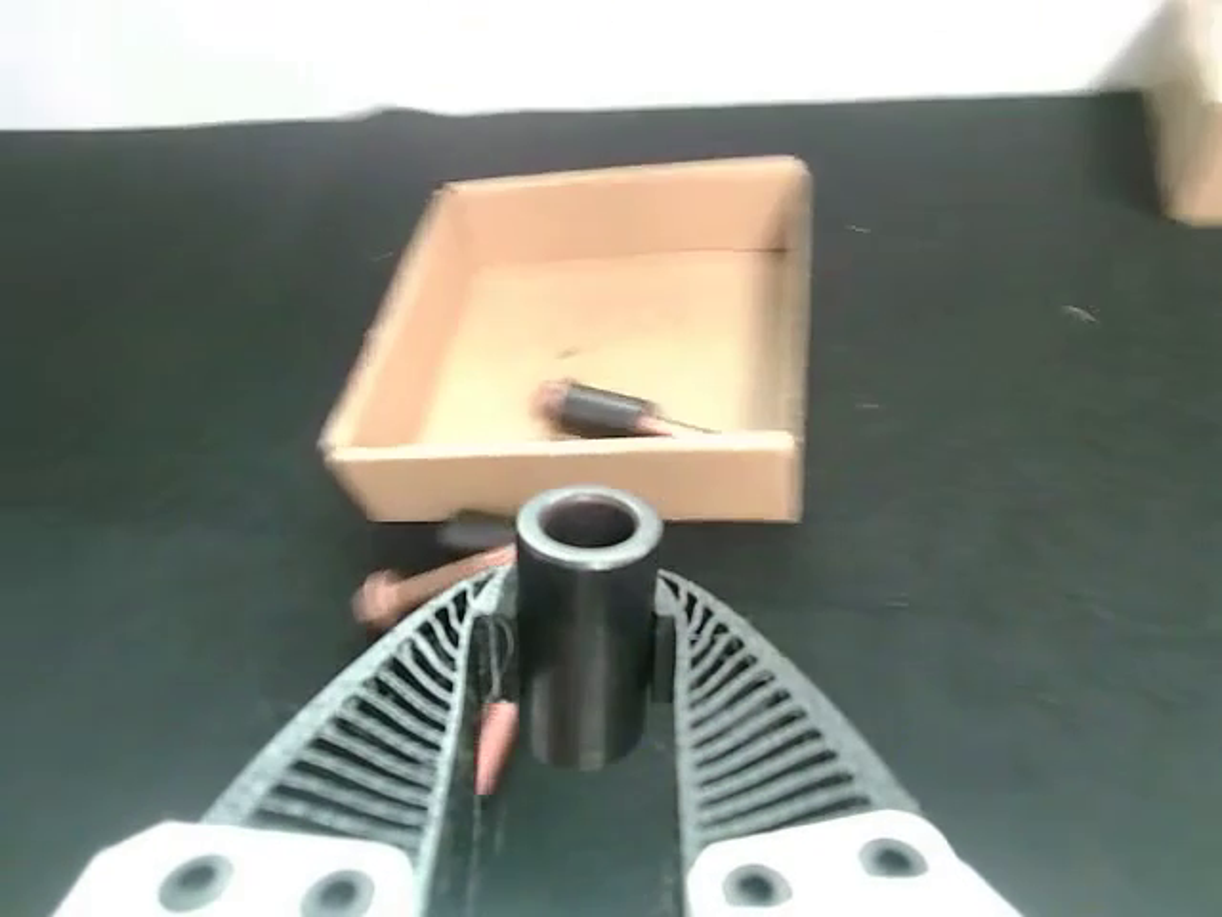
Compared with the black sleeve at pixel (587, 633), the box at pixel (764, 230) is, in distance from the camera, farther.
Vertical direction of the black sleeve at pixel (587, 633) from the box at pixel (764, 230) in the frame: down
